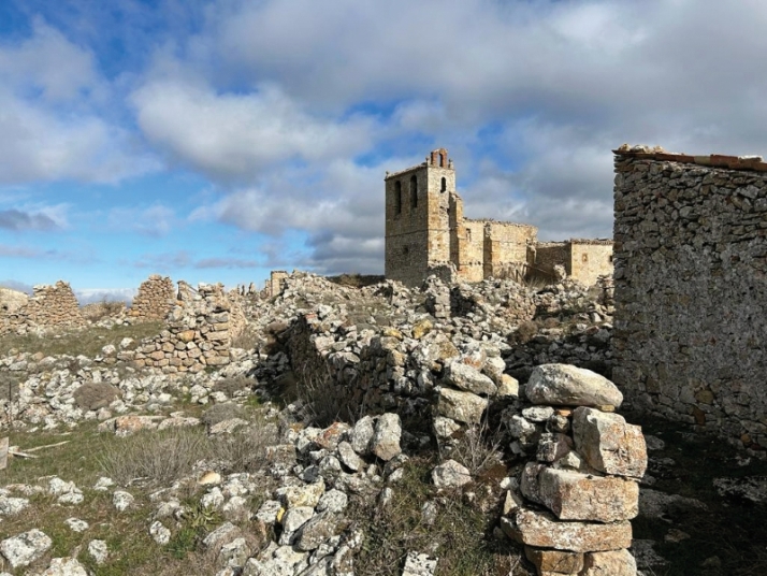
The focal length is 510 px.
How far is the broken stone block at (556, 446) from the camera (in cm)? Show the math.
Opposite edges: (536, 448), (573, 448)
True size ≈ 27.1 cm
Size in the image = 573 - 536 = 37 px
Distance from the camera = focal length × true size / size in the image = 510 × 27.1 / 37 = 373.5 cm
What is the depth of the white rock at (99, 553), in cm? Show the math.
Opposite edges: (98, 539), (98, 564)
True size ≈ 19.9 cm
Size in the image = 564 - 539 = 25 px
Distance from the camera = focal length × true size / size in the image = 510 × 19.9 / 25 = 406.0 cm
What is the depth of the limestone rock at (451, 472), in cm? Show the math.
Opposite edges: (431, 473), (470, 473)
True size ≈ 31.9 cm
Size in the image = 470 - 431 = 39 px
Distance from the camera = focal length × true size / size in the image = 510 × 31.9 / 39 = 417.2 cm
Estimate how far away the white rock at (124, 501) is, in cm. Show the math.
Opposite edges: (111, 500), (134, 500)
True size ≈ 21.2 cm
Size in the image = 134 - 111 = 23 px
Distance from the camera = focal length × true size / size in the image = 510 × 21.2 / 23 = 470.1 cm
